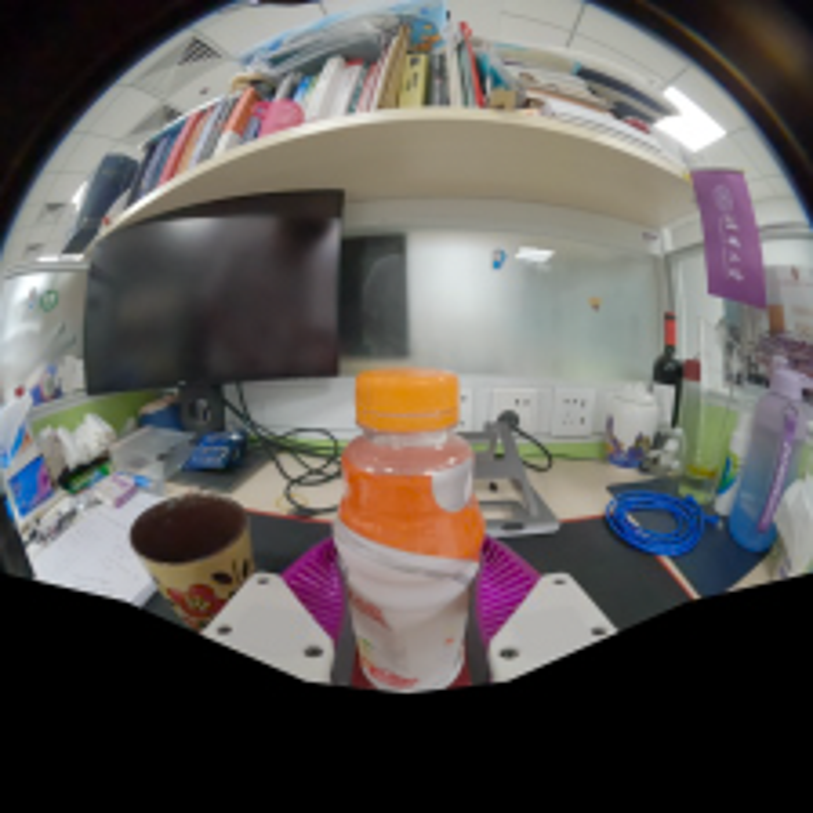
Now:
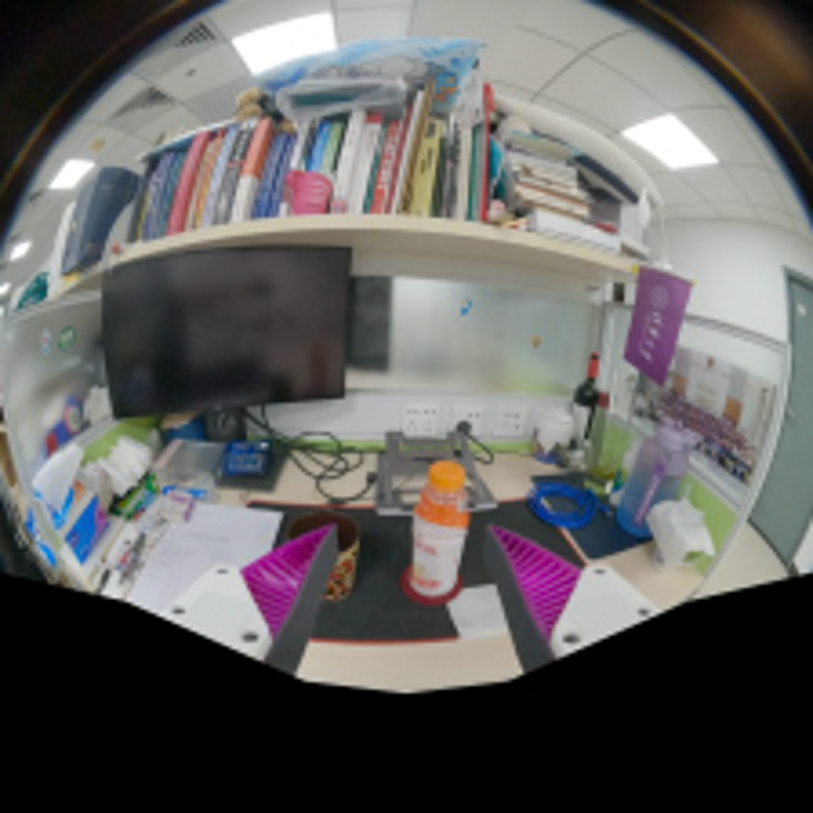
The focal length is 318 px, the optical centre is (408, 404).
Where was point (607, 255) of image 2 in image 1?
[646, 152]
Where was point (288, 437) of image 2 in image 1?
[274, 433]
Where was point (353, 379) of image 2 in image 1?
[356, 357]
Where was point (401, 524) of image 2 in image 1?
hidden
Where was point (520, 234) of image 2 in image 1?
[531, 117]
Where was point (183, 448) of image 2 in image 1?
[149, 434]
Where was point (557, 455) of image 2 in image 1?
[640, 453]
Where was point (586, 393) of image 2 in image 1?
[666, 367]
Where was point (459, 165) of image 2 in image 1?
[448, 79]
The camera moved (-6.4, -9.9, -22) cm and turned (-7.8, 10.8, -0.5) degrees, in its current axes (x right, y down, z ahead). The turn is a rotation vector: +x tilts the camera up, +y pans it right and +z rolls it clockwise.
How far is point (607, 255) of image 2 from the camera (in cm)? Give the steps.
Same point in image 1: (646, 152)
Lens distortion: too large to triangulate
Depth by eye: about 44.0 cm
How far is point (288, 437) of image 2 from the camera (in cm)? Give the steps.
Same point in image 1: (274, 433)
Lens distortion: too large to triangulate
Depth by eye: about 73.6 cm
